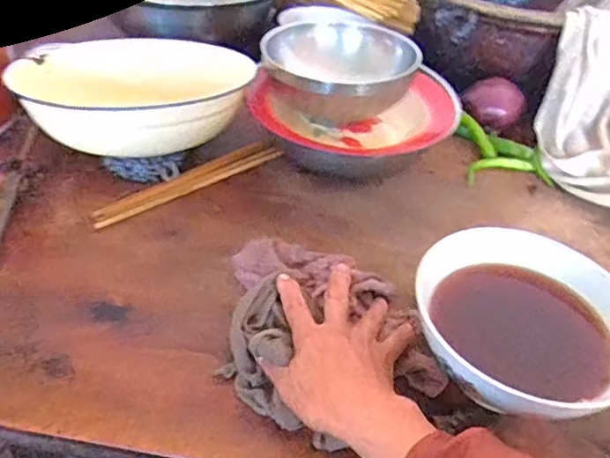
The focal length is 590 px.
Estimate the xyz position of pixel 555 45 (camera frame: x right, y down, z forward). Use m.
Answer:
(0.302, -0.222, 0.717)

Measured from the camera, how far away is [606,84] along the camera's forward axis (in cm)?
73.5

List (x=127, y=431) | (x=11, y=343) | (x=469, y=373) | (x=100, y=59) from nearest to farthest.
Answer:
(x=469, y=373), (x=127, y=431), (x=11, y=343), (x=100, y=59)

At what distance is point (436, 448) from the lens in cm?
36.3

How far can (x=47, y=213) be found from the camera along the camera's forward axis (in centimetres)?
58.5

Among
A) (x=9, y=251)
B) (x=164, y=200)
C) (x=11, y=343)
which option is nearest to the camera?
(x=11, y=343)

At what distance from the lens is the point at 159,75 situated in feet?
2.263

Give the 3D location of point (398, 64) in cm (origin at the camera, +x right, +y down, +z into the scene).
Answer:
(10.2, -17.9, 64.8)

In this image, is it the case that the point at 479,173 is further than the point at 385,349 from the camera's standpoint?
Yes

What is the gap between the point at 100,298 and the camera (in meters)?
0.522

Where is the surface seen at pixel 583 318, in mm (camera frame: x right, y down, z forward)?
(229, 73, 488)

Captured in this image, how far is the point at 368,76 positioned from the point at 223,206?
21.4 cm

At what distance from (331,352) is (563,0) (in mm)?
759

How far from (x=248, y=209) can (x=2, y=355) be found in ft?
0.868

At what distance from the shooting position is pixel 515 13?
2.384 feet

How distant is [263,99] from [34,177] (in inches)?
10.11

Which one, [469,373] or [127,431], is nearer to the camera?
[469,373]

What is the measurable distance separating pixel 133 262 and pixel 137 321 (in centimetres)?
6.2

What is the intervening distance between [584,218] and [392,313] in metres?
0.275

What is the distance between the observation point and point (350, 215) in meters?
0.631

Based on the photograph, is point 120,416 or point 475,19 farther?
point 475,19

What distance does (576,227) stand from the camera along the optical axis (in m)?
0.640

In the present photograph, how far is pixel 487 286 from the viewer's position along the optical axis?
0.560m
